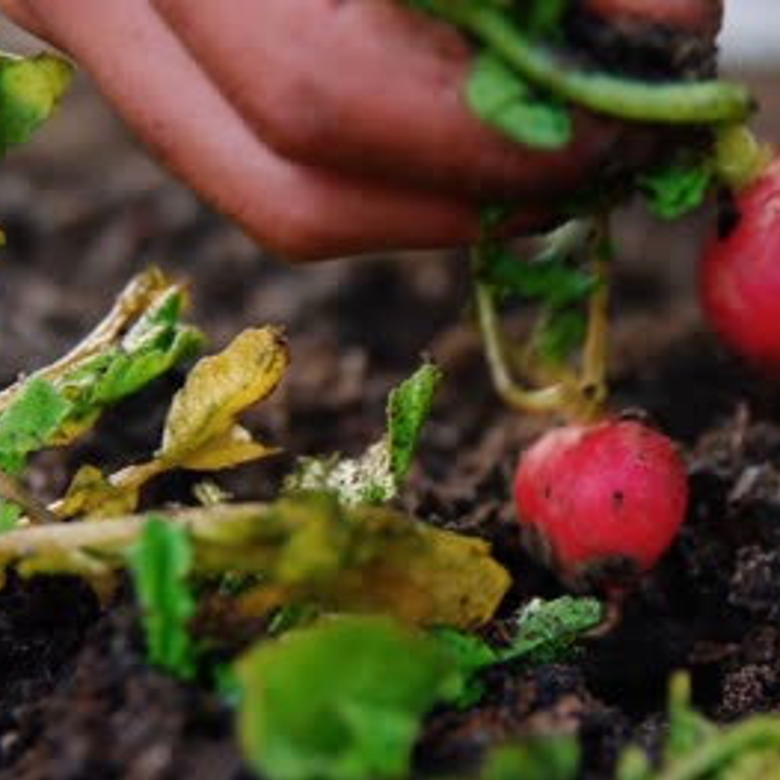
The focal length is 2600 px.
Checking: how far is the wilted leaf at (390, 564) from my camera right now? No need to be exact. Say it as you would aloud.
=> Fourteen inches.
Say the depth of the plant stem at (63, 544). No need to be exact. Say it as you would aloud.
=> Fourteen inches.
